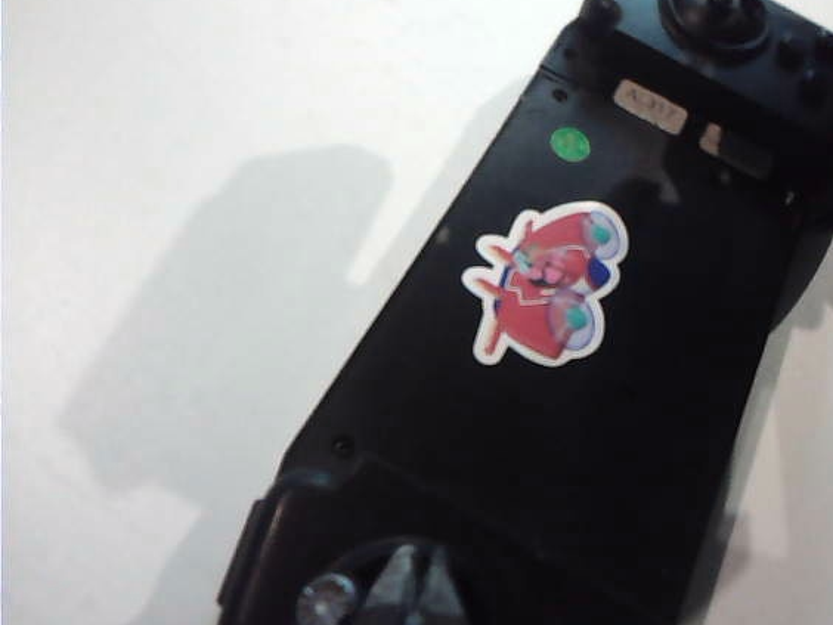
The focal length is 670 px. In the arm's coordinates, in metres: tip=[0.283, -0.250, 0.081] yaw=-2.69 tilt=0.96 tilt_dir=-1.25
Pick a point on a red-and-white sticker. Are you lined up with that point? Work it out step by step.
Red-and-white sticker: at (539, 284)
Where the gripper would land, going straight down: (388, 596)
Gap right in the picture ≈ 0.025 m
Gap up in the picture ≈ 0.063 m
Picture right, in the arm's axes = (cos(yaw), sin(yaw)) = (cos(-2.69), sin(-2.69)) = (-0.900, -0.436)
Picture up, in the arm's axes = (-sin(yaw), cos(yaw)) = (0.436, -0.900)
Move = gap right × picture right + gap up × picture up = 0.025 × (-0.900, -0.436) + 0.063 × (0.436, -0.900) = (0.005, -0.068) m
Target = tip + move = (0.283, -0.250) + (0.005, -0.068) = (0.288, -0.318) m
Distance to move = √(0.005² + (-0.068)²) = 0.068 m
Lined up (within 0.02 m)? 0.068 ≥ 0.02, so no
